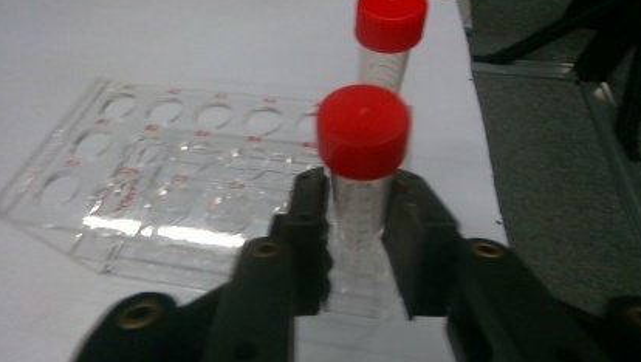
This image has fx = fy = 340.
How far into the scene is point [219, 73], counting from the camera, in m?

0.28

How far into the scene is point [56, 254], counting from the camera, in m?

0.19

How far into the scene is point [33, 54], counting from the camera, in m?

0.30

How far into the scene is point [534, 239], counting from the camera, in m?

0.84

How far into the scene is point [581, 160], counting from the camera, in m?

0.97

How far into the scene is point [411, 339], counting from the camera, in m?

0.16

